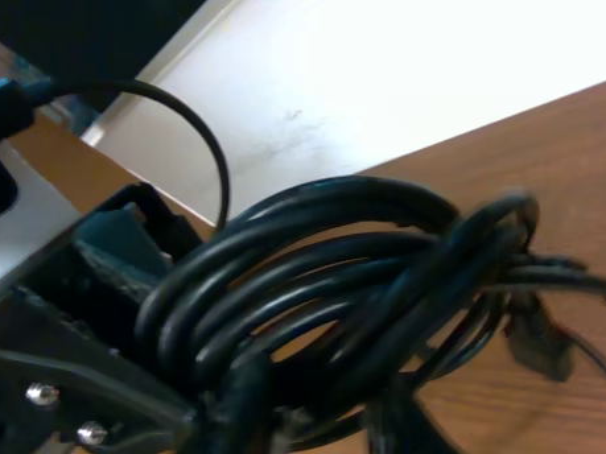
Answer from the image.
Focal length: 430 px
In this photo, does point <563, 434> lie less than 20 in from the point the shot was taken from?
Yep
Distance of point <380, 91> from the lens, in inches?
26 in
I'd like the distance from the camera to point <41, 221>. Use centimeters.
15 cm
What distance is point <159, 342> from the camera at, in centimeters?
11 cm
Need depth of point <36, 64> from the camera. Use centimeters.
100 cm
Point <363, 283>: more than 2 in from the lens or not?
Yep
